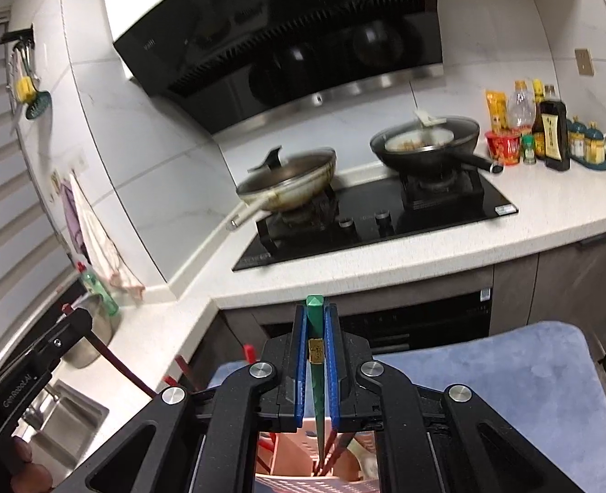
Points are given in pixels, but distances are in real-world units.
| line length pixel (171, 147) to pixel (399, 385) | 0.966 m |
| line length pixel (211, 51) to pixel (296, 136) | 0.482 m |
| line length pixel (164, 104) to pixel (291, 200) | 0.587 m |
